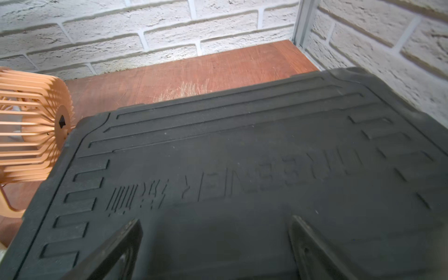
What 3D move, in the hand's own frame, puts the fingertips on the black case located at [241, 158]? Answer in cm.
2.0 cm right, 1.4 cm up, 5.0 cm forward
